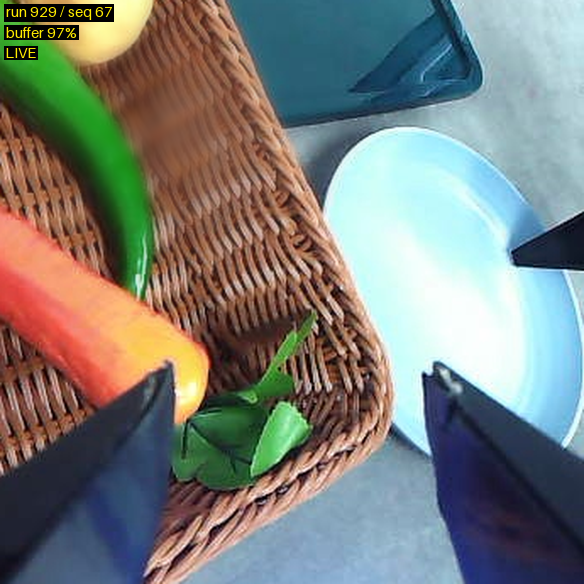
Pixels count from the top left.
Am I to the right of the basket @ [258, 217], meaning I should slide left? yes
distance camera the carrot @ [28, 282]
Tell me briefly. That's 26.0 centimetres.
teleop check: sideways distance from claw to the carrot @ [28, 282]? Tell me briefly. About 9.4 centimetres to the left, I think.
